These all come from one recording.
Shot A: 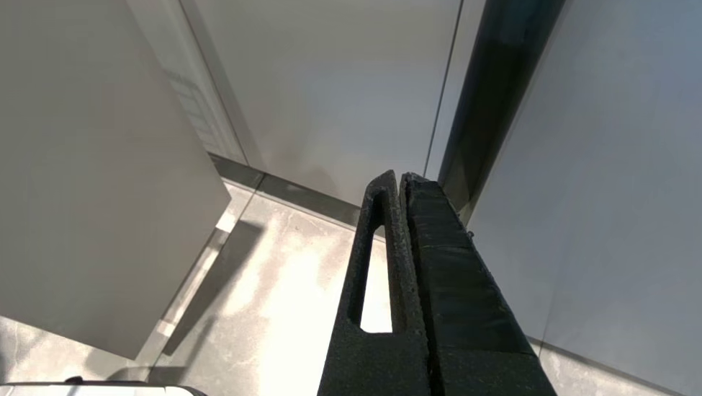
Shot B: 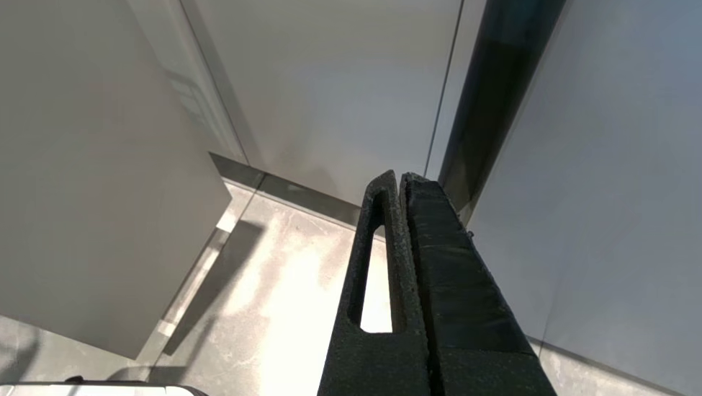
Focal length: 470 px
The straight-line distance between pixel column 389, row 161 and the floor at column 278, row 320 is 370 mm.
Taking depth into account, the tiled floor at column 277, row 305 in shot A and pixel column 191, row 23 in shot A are 479 mm apart.
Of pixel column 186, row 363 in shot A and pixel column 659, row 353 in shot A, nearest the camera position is pixel column 659, row 353 in shot A.
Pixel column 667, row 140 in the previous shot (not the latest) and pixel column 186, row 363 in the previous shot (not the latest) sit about 758 mm from each other.
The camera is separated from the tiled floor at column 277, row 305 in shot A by 817 mm.
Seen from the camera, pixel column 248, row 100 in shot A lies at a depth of 640 mm.
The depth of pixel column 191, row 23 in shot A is 548 mm.
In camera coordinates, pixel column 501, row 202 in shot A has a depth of 451 mm.
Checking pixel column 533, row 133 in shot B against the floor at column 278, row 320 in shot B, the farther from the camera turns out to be the floor at column 278, row 320 in shot B.
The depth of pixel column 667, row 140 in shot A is 313 mm.
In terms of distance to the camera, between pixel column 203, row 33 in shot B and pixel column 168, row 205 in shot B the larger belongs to pixel column 168, row 205 in shot B.
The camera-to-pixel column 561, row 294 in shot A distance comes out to 565 mm.
